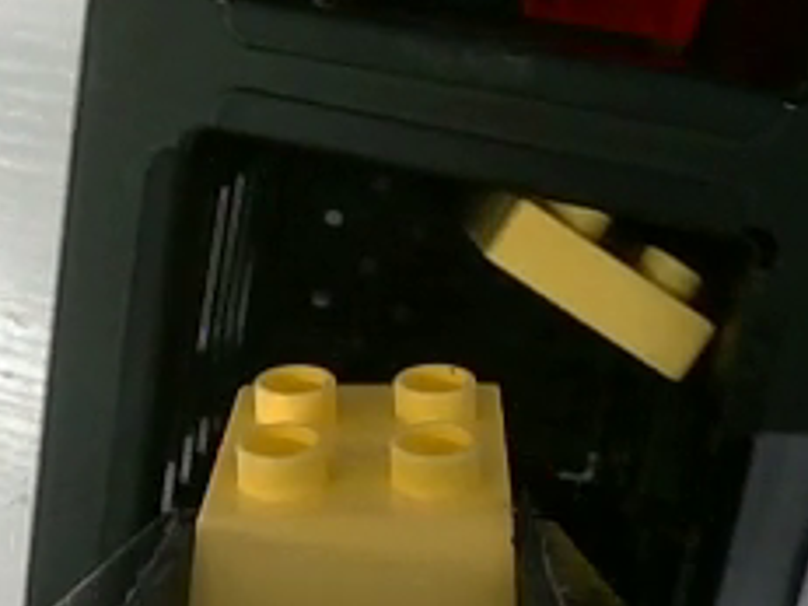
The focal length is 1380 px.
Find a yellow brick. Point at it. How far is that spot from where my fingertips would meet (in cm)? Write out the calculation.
Where the fingertips would meet: at (356, 546), depth ≈ 14.9 cm
Yellow brick: at (351, 558), depth ≈ 13.1 cm
Ahead = object depth - fingertip depth = 13.1 - 14.9 = -1.8 cm
Right of the fingertips ≈ 0.0 cm
Down from the fingertips ≈ -0.1 cm
Straight-line distance = √(ahead² + right² + down²) = √((-1.8)² + 0.0² + (-0.1)²) = 1.8 cm
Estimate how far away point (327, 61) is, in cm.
17.1
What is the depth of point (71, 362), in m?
0.184
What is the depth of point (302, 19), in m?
0.169
